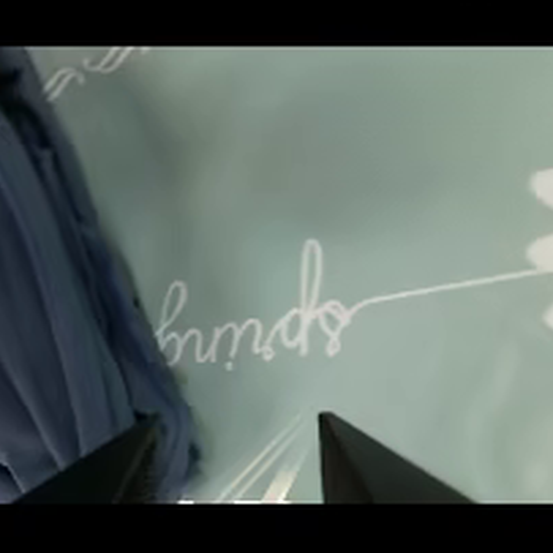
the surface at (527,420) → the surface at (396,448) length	5.0 cm.
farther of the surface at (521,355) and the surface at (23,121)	The surface at (23,121).
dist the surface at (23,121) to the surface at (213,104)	9.0 cm.
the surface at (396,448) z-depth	25.0 cm.
